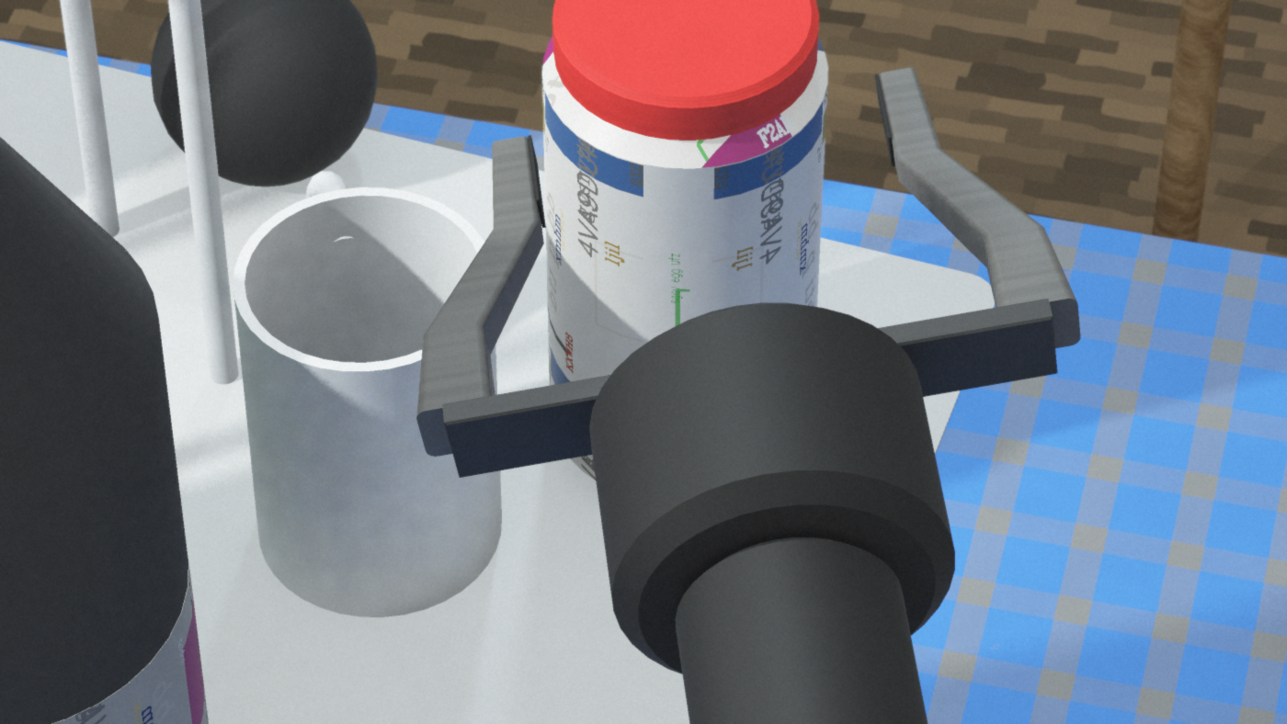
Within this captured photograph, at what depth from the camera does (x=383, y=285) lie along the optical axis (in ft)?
3.595

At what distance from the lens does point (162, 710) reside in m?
0.901

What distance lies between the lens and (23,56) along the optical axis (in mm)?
1253

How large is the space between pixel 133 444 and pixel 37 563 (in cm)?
3.2

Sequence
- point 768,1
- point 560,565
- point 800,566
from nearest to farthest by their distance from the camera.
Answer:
point 800,566 → point 768,1 → point 560,565

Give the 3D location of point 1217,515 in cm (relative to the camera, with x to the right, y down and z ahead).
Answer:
(15.9, 4.3, 112.4)

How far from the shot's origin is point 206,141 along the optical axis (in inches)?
42.88

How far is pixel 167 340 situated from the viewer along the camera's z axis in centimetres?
116.9

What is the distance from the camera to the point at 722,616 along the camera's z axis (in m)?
0.804

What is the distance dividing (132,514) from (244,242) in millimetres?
350

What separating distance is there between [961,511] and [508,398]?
29.1 centimetres

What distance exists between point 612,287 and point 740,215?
0.143ft

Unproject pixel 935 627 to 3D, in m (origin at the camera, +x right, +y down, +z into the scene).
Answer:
(0.079, 0.072, 1.096)

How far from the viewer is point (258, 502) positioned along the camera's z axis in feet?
3.590

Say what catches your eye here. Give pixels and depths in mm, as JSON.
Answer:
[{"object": "jar", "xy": [677, 169], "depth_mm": 1026}, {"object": "mug", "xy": [356, 423], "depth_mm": 1041}]

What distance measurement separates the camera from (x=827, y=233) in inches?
47.27

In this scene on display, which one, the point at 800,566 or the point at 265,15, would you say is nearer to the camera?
the point at 800,566
